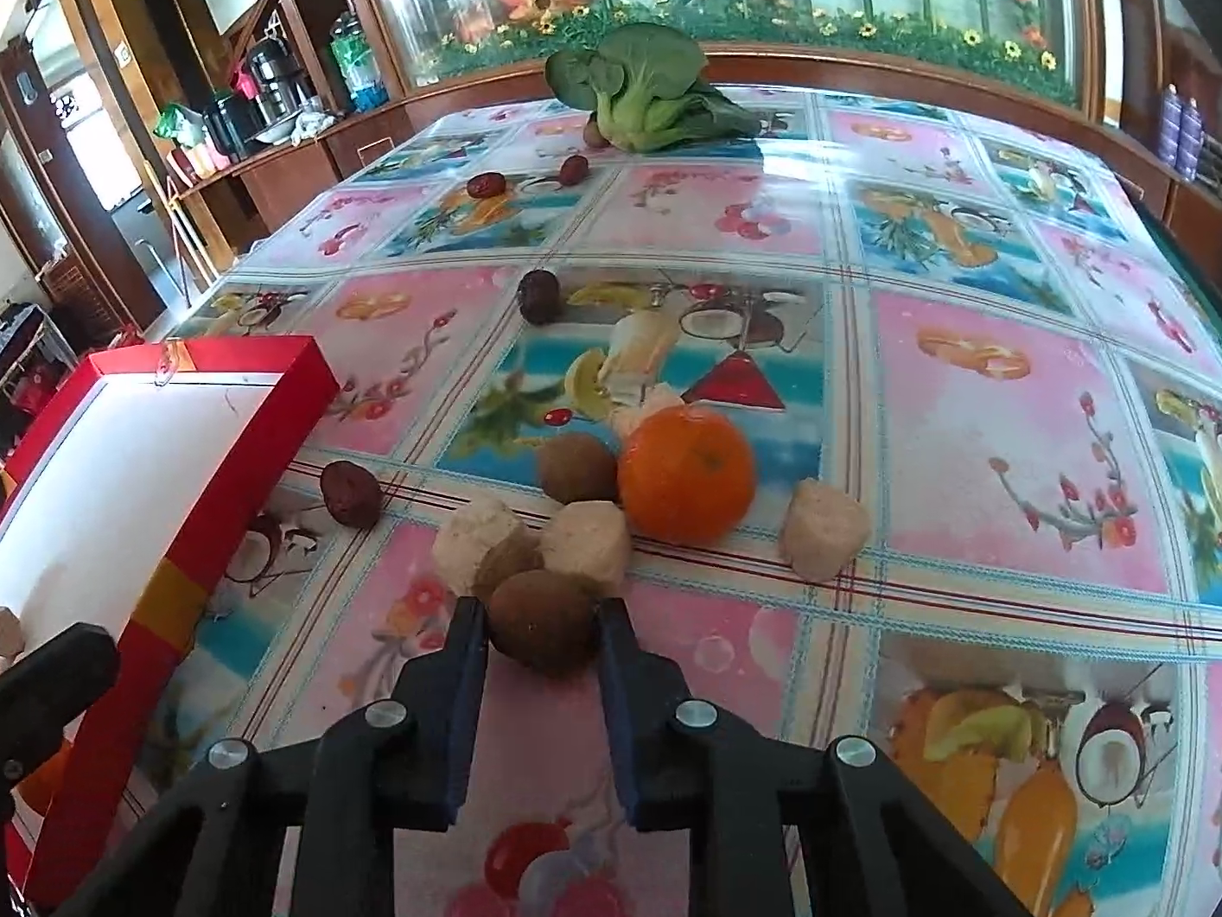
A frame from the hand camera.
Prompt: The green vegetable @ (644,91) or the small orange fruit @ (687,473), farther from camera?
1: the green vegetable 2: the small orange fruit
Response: 1

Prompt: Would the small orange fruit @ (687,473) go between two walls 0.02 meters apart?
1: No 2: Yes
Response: 1

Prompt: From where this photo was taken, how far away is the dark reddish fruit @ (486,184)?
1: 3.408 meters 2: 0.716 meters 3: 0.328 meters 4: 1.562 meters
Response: 3

